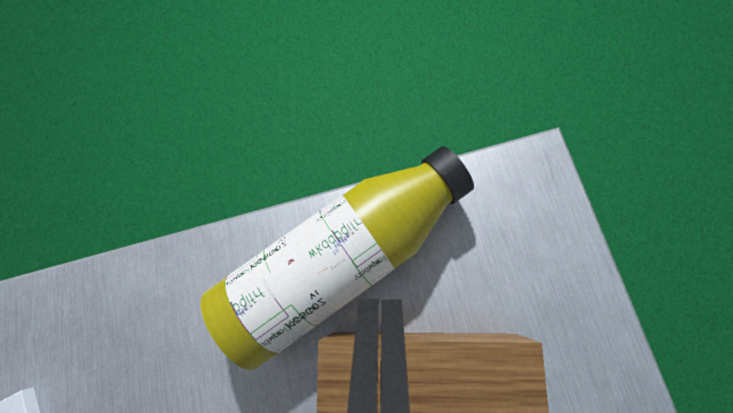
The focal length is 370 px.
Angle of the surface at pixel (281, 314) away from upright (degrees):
60°
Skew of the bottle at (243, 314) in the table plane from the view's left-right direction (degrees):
35°
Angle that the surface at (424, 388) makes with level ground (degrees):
0°
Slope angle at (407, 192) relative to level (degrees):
22°
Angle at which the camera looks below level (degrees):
76°
